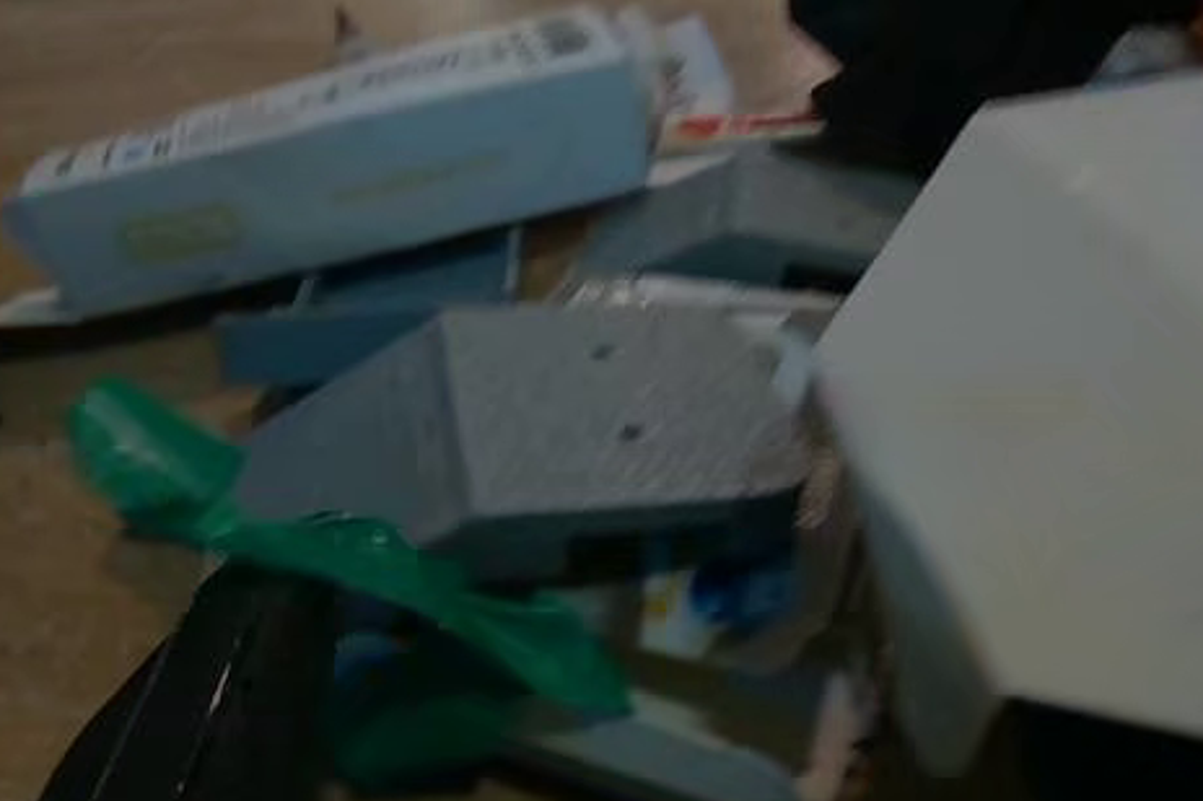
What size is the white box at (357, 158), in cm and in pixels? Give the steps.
Real span ~ 12.5 cm
Edges: (18, 242), (642, 89)
Span in pixels = sqrt((642 - 18)**2 + (242 - 89)**2) = 642 px
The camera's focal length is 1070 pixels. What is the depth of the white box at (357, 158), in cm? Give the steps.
Distance = focal length * real span / span in pixels = 1070 * 12.5 / 642 = 20.8 cm
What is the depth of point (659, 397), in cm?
13.6
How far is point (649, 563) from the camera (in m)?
0.126
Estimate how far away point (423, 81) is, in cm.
20.9
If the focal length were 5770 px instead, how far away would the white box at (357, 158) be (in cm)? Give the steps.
Distance = focal length * real span / span in pixels = 5770 * 12.5 / 642 = 112.3 cm
